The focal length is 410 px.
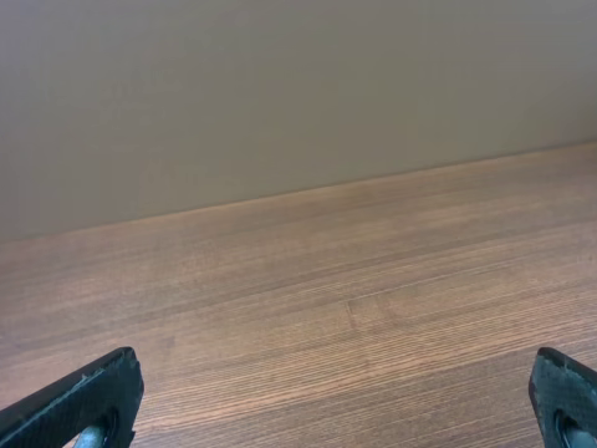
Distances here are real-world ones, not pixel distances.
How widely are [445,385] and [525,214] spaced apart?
0.288m

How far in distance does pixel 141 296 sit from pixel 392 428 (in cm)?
29.6

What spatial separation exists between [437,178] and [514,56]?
212 mm

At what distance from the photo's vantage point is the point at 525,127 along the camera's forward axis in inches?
24.71

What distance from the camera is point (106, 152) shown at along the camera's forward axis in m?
0.563

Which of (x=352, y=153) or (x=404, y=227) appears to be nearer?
(x=404, y=227)

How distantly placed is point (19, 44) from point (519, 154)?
0.706 m

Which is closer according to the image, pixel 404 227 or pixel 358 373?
pixel 358 373

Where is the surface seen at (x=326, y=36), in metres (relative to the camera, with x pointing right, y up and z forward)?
(0.037, 0.244, 0.525)

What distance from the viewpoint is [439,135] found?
61.5cm

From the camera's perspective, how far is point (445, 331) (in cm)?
33.1

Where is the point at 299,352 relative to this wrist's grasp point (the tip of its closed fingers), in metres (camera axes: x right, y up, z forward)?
(-0.007, -0.073, 0.243)

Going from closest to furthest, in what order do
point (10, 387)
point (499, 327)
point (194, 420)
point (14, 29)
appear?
point (194, 420) < point (499, 327) < point (10, 387) < point (14, 29)

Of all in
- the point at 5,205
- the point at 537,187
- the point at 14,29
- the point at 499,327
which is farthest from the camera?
the point at 5,205

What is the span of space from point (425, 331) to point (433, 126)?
14.86 inches

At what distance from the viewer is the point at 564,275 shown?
1.202ft

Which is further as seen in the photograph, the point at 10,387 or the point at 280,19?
the point at 280,19

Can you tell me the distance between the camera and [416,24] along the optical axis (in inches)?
20.85

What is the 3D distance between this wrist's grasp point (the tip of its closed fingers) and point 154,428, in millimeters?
255

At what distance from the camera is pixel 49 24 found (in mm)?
485

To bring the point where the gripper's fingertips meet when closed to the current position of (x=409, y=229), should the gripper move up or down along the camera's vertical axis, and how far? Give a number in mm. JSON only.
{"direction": "up", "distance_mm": 27}

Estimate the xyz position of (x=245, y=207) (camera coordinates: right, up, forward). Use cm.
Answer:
(-7.6, 2.5, 60.3)

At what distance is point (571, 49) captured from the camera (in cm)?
57.2

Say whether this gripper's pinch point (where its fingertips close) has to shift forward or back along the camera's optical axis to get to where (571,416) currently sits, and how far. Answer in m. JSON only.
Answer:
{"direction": "back", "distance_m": 0.021}

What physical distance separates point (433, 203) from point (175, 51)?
38.2 cm

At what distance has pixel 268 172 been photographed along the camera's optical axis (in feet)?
1.993

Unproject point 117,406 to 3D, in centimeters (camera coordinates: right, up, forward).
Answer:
(-3.8, -3.9, 9.0)
